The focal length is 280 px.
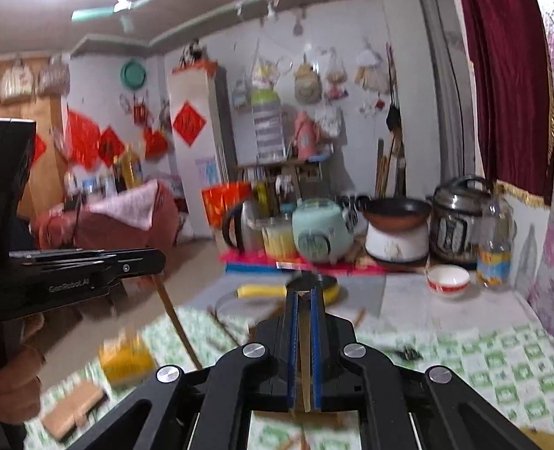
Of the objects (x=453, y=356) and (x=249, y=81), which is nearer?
(x=453, y=356)

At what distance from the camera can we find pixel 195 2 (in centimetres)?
165.1

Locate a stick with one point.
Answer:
(177, 321)

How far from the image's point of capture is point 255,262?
1090 mm

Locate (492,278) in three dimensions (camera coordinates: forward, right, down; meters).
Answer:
(0.560, 0.573, 0.146)

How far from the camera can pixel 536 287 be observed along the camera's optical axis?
18.27 inches

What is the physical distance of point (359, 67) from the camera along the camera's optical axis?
203.3 cm

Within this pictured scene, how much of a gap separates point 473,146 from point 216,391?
2.49m

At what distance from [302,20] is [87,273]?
2.75m

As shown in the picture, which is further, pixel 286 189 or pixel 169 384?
pixel 286 189

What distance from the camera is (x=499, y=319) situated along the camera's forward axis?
448 mm

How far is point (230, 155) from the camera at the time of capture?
2.67 metres

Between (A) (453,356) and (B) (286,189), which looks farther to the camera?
(B) (286,189)

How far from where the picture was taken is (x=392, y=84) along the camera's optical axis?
1.95 metres

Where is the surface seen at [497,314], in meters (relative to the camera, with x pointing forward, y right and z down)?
(0.471, 0.515, 0.215)

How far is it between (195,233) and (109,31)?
2.31 meters

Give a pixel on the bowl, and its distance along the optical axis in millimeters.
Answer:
[447, 282], 603 millimeters

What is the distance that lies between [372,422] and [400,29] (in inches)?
96.59

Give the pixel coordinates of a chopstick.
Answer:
(304, 370)

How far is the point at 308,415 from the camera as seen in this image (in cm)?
33.3

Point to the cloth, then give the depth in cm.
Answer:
(505,365), 32.1 cm
